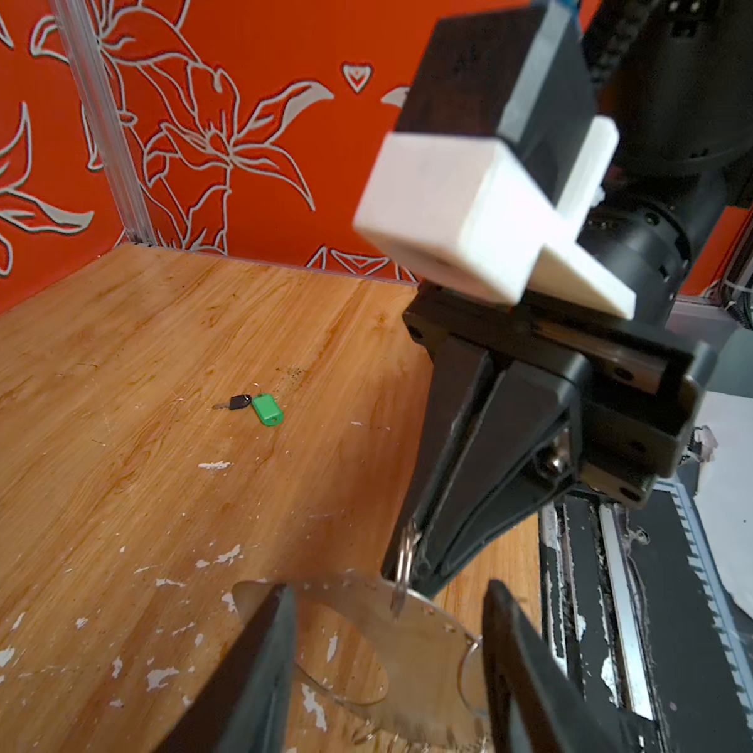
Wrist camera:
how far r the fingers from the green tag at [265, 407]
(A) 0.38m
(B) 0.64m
A
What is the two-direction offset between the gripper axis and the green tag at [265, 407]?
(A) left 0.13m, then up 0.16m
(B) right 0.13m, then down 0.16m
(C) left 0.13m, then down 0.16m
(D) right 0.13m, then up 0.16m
C
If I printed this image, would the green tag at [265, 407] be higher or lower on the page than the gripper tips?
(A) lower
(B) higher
B
